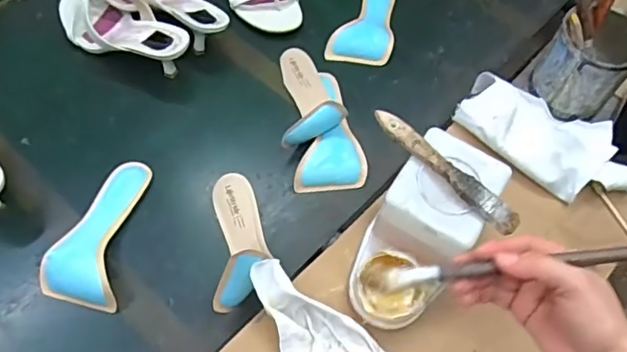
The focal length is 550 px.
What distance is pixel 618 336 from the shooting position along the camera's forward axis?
374mm

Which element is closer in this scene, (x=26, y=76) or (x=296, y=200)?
(x=296, y=200)

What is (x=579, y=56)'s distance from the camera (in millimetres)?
646

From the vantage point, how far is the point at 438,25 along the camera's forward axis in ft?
2.79

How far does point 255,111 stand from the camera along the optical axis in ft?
2.51

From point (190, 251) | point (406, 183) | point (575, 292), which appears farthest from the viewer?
point (190, 251)

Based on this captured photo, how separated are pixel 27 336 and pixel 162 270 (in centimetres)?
15.3

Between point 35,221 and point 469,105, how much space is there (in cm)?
55.6

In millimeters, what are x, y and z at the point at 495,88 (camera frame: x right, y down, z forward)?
(225, -109, 680)

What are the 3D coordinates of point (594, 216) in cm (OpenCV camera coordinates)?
(33.3, 4.8, 65.1)

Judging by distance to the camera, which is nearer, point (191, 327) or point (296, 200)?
point (191, 327)

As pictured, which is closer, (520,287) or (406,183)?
(520,287)

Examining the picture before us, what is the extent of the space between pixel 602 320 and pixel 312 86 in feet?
1.62

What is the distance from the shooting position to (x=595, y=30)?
26.58 inches

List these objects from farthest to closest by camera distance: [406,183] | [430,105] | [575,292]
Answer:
[430,105]
[406,183]
[575,292]

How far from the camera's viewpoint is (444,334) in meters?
0.59

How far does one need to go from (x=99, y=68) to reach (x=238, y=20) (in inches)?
8.39

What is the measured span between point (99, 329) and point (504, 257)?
0.43 metres

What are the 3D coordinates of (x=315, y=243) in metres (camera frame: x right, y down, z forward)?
(0.002, 0.082, 0.664)

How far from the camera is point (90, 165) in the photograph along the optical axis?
2.341 feet

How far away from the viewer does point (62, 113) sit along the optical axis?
75.0 cm

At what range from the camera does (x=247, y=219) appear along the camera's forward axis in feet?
2.16

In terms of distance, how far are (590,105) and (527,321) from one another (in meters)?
0.39
